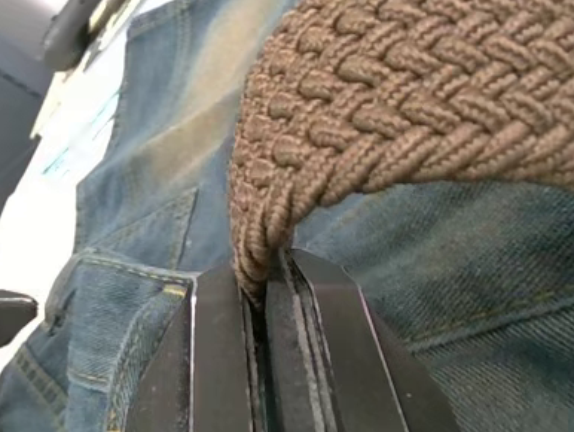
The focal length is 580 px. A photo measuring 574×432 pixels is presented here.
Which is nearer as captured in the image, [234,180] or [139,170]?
[234,180]

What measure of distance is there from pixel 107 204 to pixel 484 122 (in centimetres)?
33.8

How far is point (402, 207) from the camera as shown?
136 millimetres

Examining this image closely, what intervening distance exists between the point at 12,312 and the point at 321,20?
0.247 metres

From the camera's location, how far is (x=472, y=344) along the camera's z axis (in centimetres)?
10.7

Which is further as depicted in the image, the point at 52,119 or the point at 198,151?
the point at 52,119

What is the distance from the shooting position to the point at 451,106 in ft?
0.222

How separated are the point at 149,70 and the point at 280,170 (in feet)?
1.350

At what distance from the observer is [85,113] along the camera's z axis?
0.588 metres

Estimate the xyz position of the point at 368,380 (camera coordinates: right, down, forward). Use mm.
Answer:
(9, 18, 65)

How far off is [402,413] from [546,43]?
4.4 centimetres

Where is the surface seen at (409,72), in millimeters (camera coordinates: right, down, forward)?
(14, -17, 69)

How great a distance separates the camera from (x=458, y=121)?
67 mm

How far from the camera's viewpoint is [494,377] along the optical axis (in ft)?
0.329

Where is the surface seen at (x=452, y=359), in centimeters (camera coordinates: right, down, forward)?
(3.1, 2.7, 11.0)

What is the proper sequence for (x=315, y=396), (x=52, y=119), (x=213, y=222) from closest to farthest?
(x=315, y=396)
(x=213, y=222)
(x=52, y=119)

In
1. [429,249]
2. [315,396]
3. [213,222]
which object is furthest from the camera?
[213,222]

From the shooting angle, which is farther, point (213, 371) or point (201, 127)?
point (201, 127)

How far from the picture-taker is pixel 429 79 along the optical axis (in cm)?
6.8

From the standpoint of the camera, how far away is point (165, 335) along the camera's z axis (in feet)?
0.234

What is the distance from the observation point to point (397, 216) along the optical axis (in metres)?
0.135

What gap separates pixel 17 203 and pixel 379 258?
0.662 meters

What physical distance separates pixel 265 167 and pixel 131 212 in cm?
27.8
